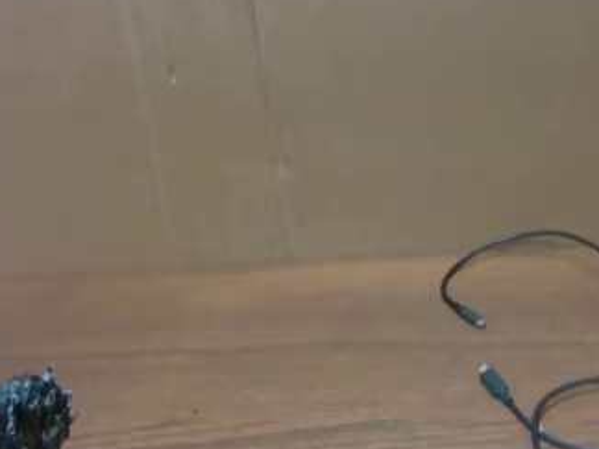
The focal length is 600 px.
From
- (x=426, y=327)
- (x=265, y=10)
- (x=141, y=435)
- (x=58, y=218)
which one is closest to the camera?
(x=141, y=435)

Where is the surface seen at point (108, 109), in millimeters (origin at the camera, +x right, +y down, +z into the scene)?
(-208, -127, 677)

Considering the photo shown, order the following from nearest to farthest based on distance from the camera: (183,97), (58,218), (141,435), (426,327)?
(141,435) < (426,327) < (183,97) < (58,218)

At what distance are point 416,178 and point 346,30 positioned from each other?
170 millimetres

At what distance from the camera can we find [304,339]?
1.818 feet

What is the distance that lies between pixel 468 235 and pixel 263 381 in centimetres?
27.9

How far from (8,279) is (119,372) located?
30.9 cm

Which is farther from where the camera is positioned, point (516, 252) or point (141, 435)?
point (516, 252)

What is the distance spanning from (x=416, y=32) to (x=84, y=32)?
350 mm

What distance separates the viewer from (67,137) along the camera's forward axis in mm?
701

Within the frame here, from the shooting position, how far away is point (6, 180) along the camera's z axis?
741 millimetres

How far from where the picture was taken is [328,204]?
2.180 ft

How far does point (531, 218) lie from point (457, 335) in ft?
0.60

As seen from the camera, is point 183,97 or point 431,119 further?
point 183,97

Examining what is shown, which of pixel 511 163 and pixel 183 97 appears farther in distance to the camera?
pixel 183 97

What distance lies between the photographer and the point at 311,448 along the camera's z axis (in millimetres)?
430

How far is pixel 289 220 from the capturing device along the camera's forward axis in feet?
2.24

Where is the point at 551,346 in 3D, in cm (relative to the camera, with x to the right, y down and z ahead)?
(20.7, 10.0, 47.8)

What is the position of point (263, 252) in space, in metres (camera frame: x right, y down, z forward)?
(-0.039, 0.031, 0.705)

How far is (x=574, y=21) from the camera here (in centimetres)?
53.8

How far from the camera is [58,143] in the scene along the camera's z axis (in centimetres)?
70.7

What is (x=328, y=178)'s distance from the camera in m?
0.65

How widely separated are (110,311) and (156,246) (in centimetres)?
10.0
